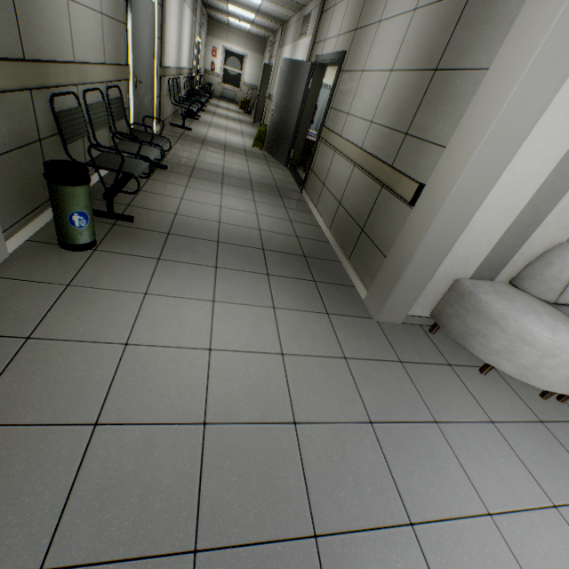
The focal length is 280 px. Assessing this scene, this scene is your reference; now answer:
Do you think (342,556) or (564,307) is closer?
(342,556)

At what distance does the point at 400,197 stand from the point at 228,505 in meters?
2.47

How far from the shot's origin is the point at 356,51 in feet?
12.8

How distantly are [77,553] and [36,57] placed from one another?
3.09 meters

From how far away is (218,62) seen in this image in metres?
15.4

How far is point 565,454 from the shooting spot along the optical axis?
1.98 metres

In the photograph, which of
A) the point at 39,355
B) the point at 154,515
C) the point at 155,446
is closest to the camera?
the point at 154,515

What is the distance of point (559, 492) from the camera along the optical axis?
1729 millimetres

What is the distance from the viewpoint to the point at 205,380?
1690mm

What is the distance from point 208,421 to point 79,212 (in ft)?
6.04

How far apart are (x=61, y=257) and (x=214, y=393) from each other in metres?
1.67

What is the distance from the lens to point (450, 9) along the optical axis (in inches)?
89.6

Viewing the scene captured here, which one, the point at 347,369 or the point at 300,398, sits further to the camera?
the point at 347,369

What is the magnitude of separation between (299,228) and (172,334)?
2.54 meters

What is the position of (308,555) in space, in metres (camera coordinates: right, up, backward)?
(0.10, -1.12, -1.17)

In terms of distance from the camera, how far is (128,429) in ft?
4.49

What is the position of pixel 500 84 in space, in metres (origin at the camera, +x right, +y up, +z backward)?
(1.32, 1.22, -1.74)

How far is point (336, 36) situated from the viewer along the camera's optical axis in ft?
15.6

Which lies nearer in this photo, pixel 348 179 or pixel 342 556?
pixel 342 556

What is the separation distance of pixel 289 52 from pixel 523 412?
33.9 ft

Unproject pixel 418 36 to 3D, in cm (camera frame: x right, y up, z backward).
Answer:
(124, 229, -263)

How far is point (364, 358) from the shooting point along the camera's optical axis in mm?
2211

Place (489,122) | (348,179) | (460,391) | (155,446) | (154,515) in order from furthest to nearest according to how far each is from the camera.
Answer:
(348,179) → (460,391) → (489,122) → (155,446) → (154,515)
